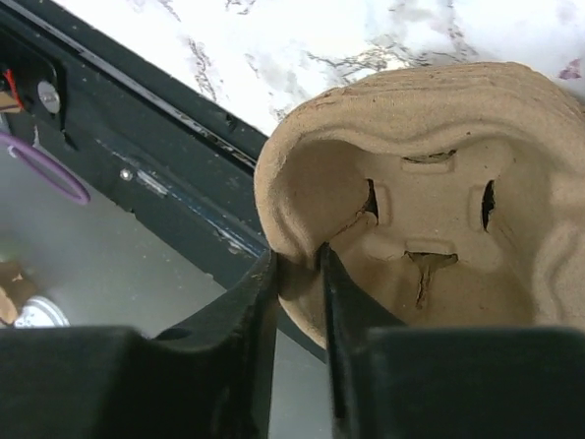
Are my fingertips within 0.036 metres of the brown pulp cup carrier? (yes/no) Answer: no
